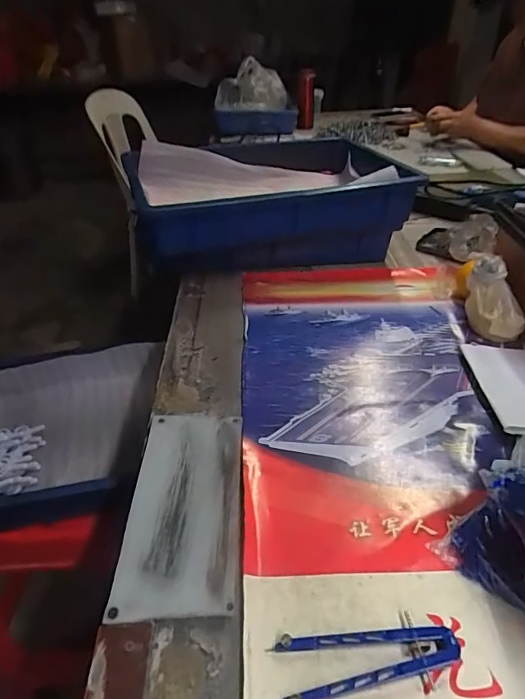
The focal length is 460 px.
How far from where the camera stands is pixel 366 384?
1.765ft

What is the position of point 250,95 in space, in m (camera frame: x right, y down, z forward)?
(-0.043, -0.912, 1.631)

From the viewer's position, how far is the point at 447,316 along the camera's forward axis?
25.44 inches

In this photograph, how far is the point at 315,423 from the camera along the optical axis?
19.14 inches

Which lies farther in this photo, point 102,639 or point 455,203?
point 455,203

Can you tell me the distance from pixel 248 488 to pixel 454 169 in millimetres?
1124

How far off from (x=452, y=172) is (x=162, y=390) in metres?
1.049

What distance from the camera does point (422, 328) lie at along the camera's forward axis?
0.627 m

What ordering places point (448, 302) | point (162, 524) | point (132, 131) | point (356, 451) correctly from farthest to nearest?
point (132, 131) > point (448, 302) > point (356, 451) > point (162, 524)

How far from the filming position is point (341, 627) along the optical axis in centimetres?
33.0

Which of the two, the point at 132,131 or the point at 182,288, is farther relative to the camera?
the point at 132,131

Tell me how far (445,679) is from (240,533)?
0.562 feet

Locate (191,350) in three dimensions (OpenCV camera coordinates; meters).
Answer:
(-0.092, 0.001, 0.595)

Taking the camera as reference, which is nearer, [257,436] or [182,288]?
[257,436]

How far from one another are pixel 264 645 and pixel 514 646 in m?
0.175

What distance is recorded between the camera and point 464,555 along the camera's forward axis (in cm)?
36.1

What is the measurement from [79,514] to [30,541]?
8.2 centimetres

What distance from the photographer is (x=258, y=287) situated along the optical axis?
28.72 inches

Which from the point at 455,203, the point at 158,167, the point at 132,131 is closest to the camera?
the point at 158,167

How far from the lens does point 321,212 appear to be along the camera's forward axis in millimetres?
665

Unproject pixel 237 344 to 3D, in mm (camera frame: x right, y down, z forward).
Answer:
(-32, -6, 604)

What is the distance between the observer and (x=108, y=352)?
0.767 m

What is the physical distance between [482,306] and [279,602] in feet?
1.439
